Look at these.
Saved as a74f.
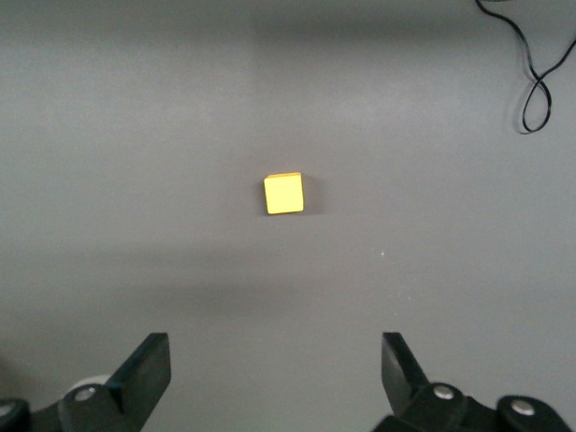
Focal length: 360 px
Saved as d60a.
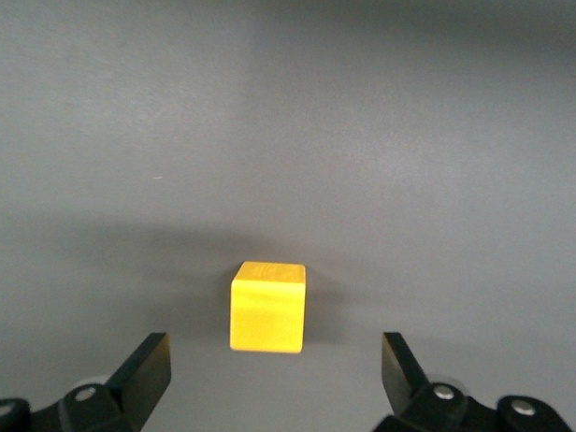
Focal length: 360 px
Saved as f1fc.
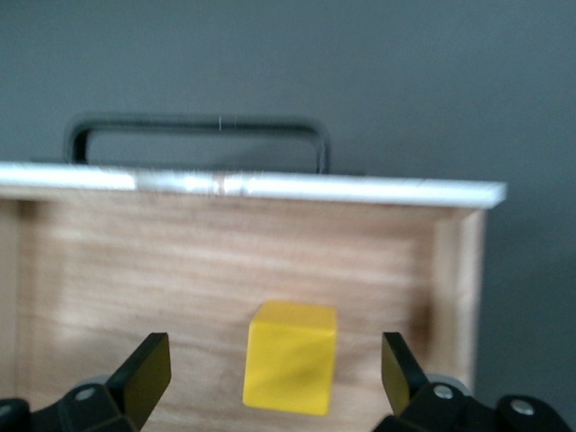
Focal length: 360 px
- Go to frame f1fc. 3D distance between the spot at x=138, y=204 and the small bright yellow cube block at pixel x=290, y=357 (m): 0.15
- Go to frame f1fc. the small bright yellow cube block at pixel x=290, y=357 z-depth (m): 0.18
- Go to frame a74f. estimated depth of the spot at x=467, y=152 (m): 0.53
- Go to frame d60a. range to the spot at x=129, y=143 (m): 0.28
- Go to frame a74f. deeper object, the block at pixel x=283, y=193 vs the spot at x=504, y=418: block at pixel x=283, y=193
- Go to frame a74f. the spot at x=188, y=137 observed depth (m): 0.55
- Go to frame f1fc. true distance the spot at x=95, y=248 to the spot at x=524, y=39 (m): 0.40
